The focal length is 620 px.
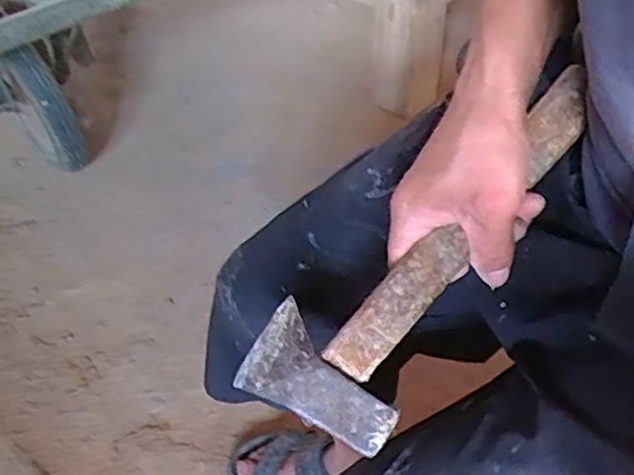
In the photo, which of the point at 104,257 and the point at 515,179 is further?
the point at 104,257

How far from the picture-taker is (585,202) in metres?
0.397

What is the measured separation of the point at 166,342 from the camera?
1093 millimetres

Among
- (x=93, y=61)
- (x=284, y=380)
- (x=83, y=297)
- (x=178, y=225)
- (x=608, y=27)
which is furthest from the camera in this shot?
(x=93, y=61)

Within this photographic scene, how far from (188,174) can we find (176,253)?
0.242 metres

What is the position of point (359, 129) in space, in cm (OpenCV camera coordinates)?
(10.2, -26.2, 150.7)

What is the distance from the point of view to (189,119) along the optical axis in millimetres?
1522

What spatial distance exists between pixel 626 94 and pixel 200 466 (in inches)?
32.39

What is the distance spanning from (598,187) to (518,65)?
0.095 meters

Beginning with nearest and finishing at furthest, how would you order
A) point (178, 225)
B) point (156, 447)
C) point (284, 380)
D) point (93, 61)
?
1. point (284, 380)
2. point (156, 447)
3. point (178, 225)
4. point (93, 61)

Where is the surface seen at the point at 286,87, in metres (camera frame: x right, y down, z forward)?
(-0.080, -0.393, 1.631)

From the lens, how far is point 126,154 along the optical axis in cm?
140.0

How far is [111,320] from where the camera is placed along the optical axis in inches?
44.13

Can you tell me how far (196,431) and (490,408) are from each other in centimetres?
70.7

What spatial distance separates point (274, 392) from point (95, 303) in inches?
34.15

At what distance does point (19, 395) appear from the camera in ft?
3.333

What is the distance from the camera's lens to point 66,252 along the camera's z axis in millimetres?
1212

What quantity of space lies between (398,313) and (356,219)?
115 mm

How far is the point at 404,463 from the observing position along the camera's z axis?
1.188 feet

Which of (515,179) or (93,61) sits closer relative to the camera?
(515,179)

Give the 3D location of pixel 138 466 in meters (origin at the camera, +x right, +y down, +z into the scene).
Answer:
(-0.270, 0.346, 0.940)

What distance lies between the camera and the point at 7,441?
0.952 metres

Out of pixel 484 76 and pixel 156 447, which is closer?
pixel 484 76
